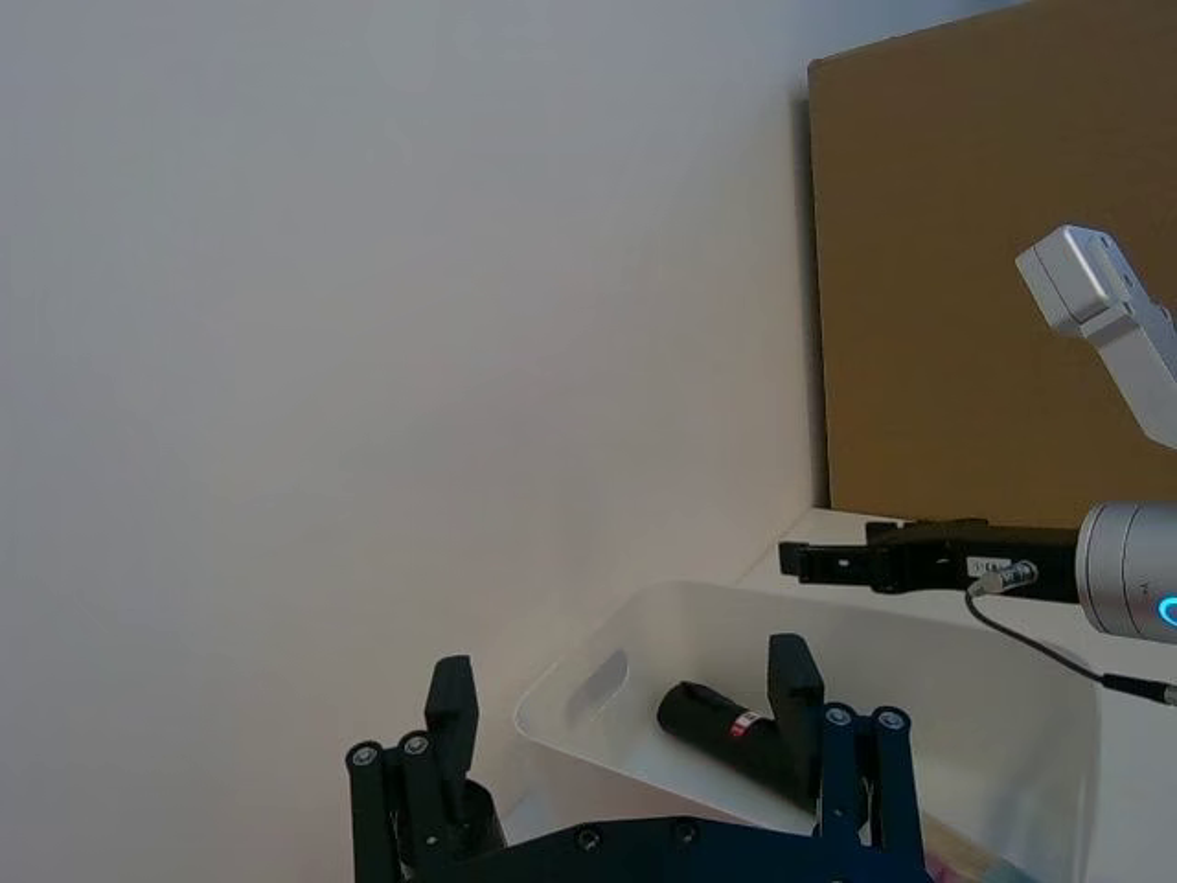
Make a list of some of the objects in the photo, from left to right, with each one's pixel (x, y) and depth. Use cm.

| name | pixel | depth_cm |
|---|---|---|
| black cylinder | [699, 716] | 54.2 |
| brown cardboard box | [940, 155] | 71.9 |
| white plastic bin | [1005, 740] | 46.2 |

